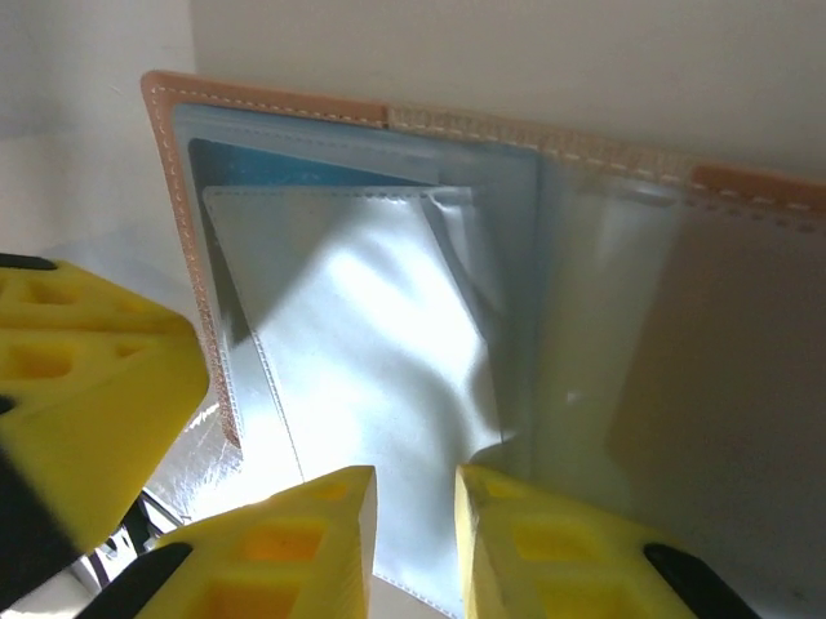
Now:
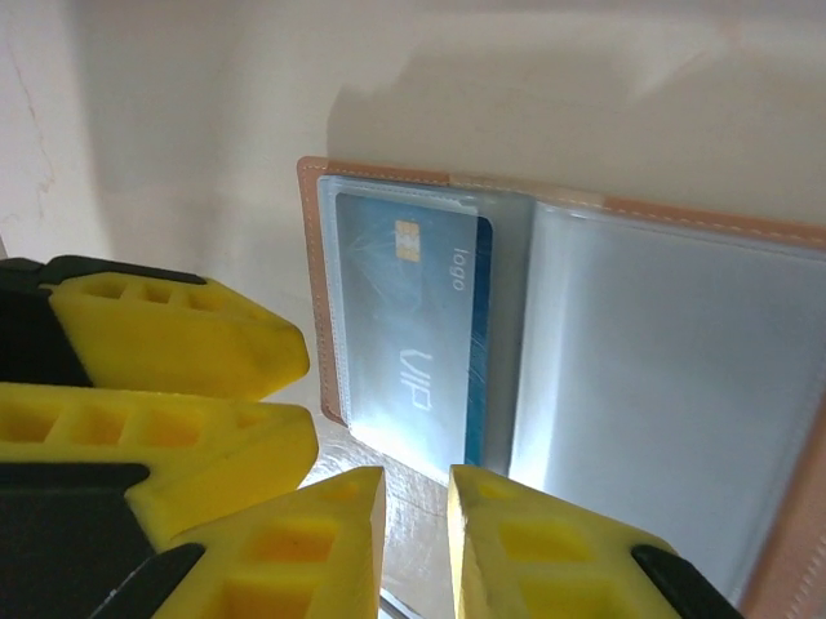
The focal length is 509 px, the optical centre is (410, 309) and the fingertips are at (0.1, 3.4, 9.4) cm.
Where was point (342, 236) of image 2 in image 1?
[218, 207]
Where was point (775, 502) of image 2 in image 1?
out of view
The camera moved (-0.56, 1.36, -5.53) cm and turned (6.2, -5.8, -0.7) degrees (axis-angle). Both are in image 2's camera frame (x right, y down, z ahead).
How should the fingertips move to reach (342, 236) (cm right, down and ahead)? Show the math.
Same point in image 1: (218, 207)
Lens distortion: small
With the camera's turn undone = (218, 207) rotated by (-6.2, 5.8, 0.7) degrees = (278, 264)
Parallax in x = 278 − 342 = -64 px
Pixels from centre = 278 − 410 = -132 px
Depth = (focal length × move right − pixels from centre × move ahead) / parallax = (509 × (-0.56) − (-132) × (-5.53)) / (-64) = (-285.04 − 729.96) / (-64) = -1015 / (-64) = 15.9 cm
Right of the camera = (x − centre x) × depth / focal length = (342 − 410) × 15.9 / 509 = -2.1 cm
Down from the camera = (y − centre y) × depth / focal length = (236 − 309) × 15.9 / 509 = -2.3 cm
Offset = (right, down, depth) − fingertips = (-2.1, -2.3, 15.9) − (0.1, 3.4, 9.4) = (-2.2, -5.7, 6.5) cm
Between the fingers? no
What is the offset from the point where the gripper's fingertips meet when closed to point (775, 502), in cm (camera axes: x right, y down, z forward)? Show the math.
Same point in image 1: out of view, so can't triangulate
Depth ≈ 10.2 cm
Right of the camera = (x − centre x) × depth / focal length = (775 − 410) × 10.2 / 509 = 7.3 cm
Down from the camera = (y − centre y) × depth / focal length = (502 − 309) × 10.2 / 509 = 3.9 cm
Offset = (right, down, depth) − fingertips = (7.3, 3.9, 10.2) − (0.1, 3.4, 9.4) = (7.2, 0.5, 0.8) cm
Between the fingers? no
